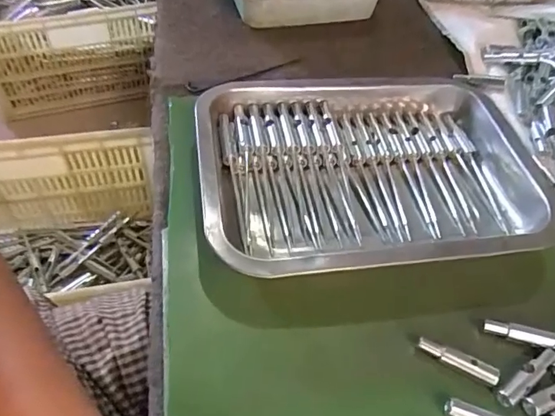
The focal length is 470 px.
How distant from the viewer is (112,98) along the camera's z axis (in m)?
1.19

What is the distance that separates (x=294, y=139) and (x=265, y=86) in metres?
0.06

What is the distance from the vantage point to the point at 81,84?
3.712 feet

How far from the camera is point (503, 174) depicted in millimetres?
391

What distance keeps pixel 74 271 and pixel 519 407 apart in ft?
2.67

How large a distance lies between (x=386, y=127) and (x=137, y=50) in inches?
33.96

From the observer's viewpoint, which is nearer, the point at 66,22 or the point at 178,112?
the point at 178,112

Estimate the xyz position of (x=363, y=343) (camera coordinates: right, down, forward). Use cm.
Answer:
(5.7, 8.9, 30.8)

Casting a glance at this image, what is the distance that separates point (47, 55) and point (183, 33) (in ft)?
2.17

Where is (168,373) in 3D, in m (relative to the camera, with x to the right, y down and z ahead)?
(-0.066, 0.102, 0.289)

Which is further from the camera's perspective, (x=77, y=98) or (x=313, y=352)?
(x=77, y=98)

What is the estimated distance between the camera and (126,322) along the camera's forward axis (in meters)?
0.42

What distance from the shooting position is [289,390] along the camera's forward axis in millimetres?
286

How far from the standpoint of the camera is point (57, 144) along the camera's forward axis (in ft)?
2.60

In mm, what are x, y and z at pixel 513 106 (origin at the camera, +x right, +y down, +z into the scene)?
(228, -98, 450)

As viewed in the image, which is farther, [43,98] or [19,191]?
[43,98]

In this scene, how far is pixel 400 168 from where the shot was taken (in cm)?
40.6

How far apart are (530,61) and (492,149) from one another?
15.3 centimetres

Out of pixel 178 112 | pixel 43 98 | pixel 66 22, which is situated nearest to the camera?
pixel 178 112

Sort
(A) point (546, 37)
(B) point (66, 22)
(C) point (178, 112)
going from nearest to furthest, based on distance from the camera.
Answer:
(C) point (178, 112)
(A) point (546, 37)
(B) point (66, 22)

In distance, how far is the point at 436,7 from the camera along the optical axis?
1.893 feet

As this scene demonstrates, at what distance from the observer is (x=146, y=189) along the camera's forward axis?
93.0 cm

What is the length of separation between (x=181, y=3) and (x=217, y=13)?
4.7 centimetres
